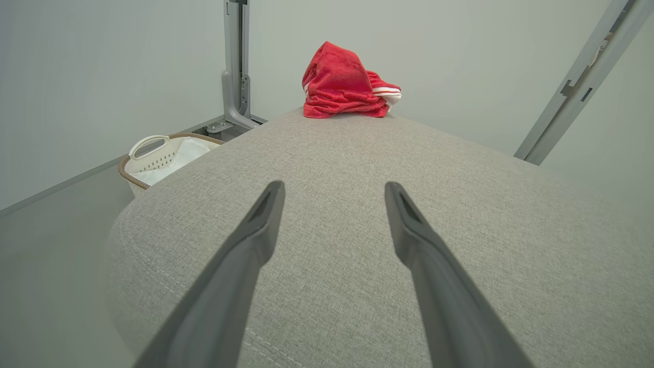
Input: Give me the width of the red garment, please. Give it in cm.
Output: 10.2 cm
Input: What's the camera depth reading for the red garment? Give it in cm.
Output: 43.4 cm
Input: If you measured the red garment with a tape, what would you get along its longest side? Give it in cm.
Output: 15.0 cm
